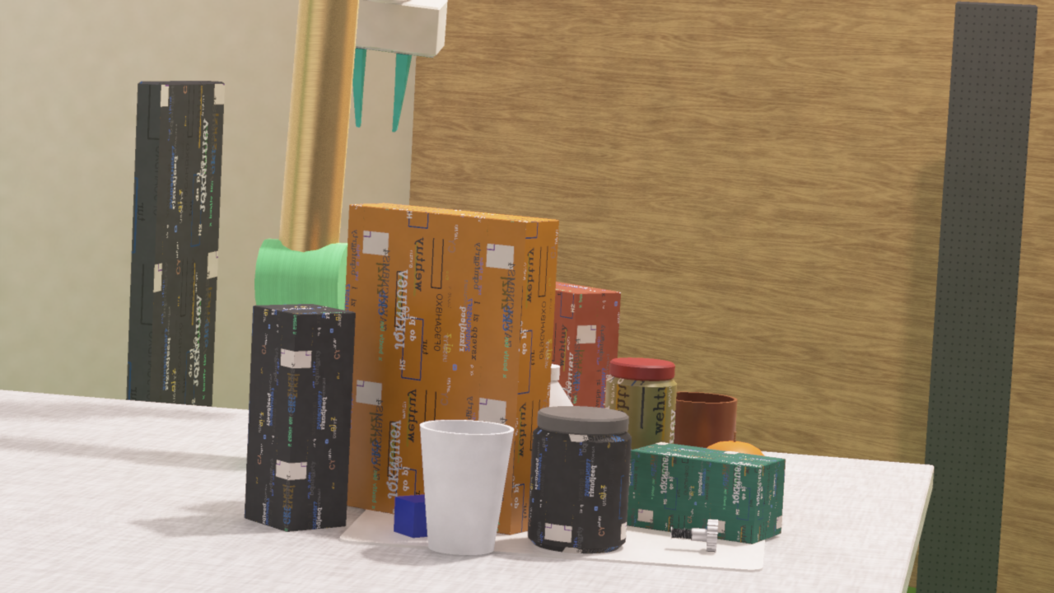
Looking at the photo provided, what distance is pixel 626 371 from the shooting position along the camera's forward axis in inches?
96.99

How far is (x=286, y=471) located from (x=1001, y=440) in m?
2.763

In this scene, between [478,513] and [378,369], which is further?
[378,369]

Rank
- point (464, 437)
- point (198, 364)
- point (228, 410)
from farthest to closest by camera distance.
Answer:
point (198, 364)
point (228, 410)
point (464, 437)

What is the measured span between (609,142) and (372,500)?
364.6cm

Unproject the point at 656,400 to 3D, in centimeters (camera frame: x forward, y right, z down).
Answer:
(246.2, 12.5, 10.0)

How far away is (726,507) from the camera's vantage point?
236.5 cm

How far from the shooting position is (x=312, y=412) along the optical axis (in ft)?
7.599

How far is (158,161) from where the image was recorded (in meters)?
4.168

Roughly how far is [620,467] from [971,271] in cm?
266.2

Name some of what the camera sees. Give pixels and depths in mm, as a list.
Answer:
- cube [410,515]: 2305 mm

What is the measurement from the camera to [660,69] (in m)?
5.886

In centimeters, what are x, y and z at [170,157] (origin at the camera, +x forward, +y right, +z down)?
(422.2, -59.0, -22.9)

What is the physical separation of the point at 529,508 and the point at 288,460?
0.222 metres

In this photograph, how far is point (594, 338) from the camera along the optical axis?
8.635 ft

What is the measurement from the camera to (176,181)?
426.3 cm

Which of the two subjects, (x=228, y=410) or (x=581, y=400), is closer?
(x=581, y=400)

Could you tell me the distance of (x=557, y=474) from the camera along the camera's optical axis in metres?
2.264
